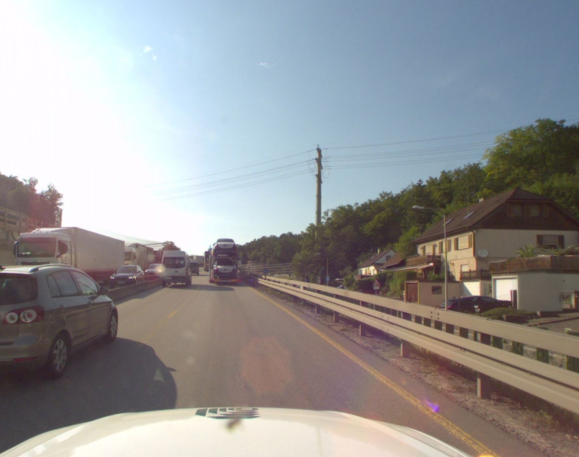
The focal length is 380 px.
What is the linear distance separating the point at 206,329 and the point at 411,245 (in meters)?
48.1

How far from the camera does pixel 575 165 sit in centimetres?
8620

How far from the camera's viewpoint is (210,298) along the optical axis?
1697cm

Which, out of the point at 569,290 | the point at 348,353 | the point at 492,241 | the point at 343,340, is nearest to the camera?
the point at 348,353

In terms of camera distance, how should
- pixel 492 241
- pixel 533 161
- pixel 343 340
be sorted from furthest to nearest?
pixel 533 161 → pixel 492 241 → pixel 343 340

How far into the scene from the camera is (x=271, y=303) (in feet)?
49.0

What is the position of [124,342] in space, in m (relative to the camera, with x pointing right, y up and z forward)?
(-3.30, -2.22, 6.98)

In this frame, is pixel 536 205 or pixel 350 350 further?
pixel 536 205

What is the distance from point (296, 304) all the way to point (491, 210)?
3057 cm

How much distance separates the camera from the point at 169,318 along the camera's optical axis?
10526mm

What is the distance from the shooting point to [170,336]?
7.74 meters

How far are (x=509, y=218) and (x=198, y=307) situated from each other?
113 ft

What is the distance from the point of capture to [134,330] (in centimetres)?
857

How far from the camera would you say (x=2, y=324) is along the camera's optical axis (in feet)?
12.1

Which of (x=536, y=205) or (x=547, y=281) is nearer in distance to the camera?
(x=547, y=281)

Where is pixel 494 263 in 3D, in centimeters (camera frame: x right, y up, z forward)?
(1573, -293, 3385)

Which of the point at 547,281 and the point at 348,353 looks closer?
the point at 348,353

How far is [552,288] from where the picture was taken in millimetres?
28429

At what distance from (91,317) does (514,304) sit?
2765cm

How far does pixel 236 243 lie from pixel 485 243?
23.2m

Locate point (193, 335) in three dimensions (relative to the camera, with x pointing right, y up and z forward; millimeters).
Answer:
(-2131, -2288, 7933)

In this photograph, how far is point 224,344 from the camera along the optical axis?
23.0 feet

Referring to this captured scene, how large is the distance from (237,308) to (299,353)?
22.5ft
